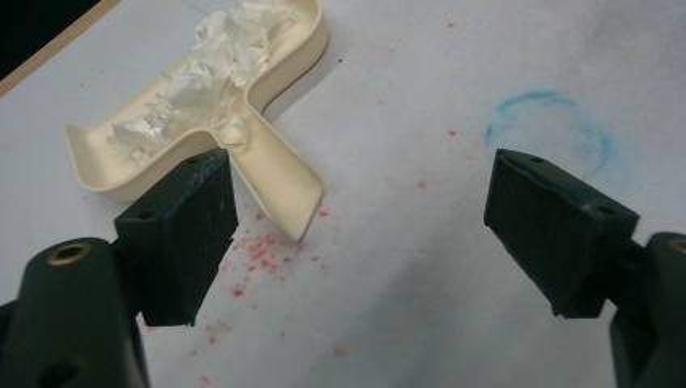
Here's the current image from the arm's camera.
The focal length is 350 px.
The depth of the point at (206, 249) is 89 mm.
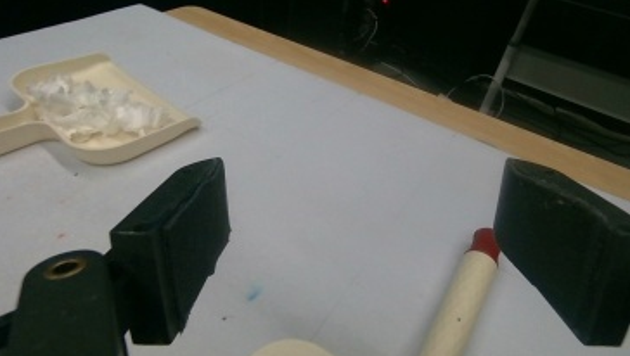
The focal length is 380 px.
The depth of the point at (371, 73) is 513 mm.
